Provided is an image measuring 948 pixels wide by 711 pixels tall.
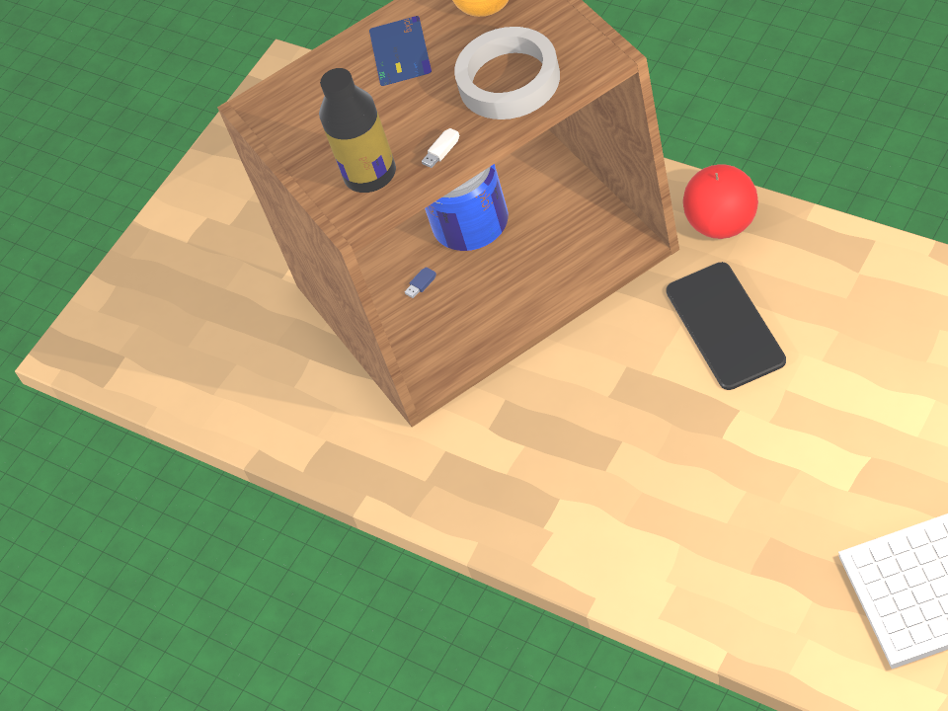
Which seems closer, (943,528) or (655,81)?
(943,528)

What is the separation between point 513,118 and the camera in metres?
1.883

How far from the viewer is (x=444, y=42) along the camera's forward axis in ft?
6.438

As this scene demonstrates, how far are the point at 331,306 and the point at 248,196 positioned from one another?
0.986 ft

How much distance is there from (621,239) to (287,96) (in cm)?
42.6

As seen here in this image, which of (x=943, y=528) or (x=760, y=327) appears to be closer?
(x=943, y=528)

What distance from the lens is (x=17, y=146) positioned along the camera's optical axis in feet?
12.222

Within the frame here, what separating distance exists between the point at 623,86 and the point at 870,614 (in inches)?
23.07

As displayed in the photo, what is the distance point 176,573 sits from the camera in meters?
3.085

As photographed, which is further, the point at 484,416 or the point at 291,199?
the point at 484,416

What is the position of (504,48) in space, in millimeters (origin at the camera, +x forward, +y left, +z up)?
(1930, -30, 309)

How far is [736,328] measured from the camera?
2.055m

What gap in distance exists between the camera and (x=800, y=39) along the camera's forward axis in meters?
3.487

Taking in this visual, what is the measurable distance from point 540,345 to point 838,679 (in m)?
0.511

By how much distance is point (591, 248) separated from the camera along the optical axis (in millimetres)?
2153

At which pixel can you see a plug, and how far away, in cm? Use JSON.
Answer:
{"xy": [440, 147], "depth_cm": 186.6}

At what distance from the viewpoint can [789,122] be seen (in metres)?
3.379

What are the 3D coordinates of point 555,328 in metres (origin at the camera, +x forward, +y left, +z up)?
(2.106, -0.090, 0.030)
